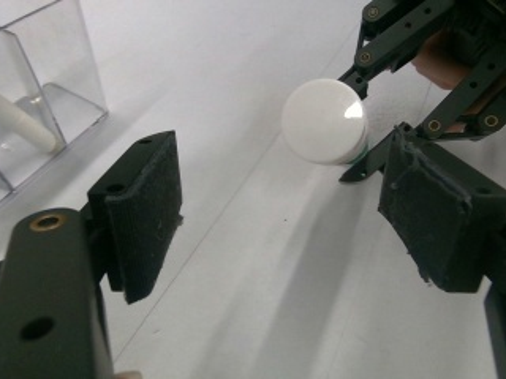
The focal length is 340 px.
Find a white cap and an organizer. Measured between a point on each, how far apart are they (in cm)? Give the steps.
White cap: at (323, 111), depth ~ 15.2 cm
Organizer: at (13, 92), depth ~ 16.9 cm
Gap across the image ~ 15.1 cm
Depth gap = 16.9 - 15.2 = 1.7 cm
Straight-line distance = sqrt(gap across the image**2 + depth gap**2) = sqrt(15.1**2 + 1.7**2) = 15.2 cm
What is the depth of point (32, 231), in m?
0.073
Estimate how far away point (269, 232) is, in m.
0.207
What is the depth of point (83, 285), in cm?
6.0
